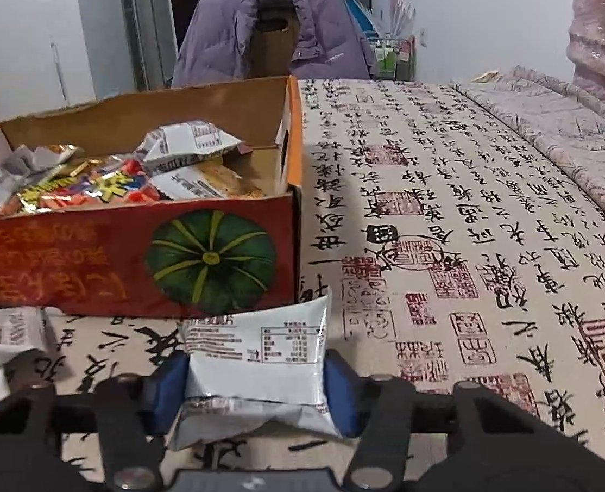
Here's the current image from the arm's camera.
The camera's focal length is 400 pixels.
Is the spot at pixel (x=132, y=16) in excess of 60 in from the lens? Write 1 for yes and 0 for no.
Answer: 1
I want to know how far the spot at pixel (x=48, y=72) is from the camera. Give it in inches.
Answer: Approximately 87.3 in.
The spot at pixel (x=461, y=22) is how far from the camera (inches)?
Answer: Depth: 47.6 in.
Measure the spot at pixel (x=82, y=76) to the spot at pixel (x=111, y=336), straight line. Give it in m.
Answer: I get 2.800 m.
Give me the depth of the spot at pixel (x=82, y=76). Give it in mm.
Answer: I'd estimate 2293 mm.
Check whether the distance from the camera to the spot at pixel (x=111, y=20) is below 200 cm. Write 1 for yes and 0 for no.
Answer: 0
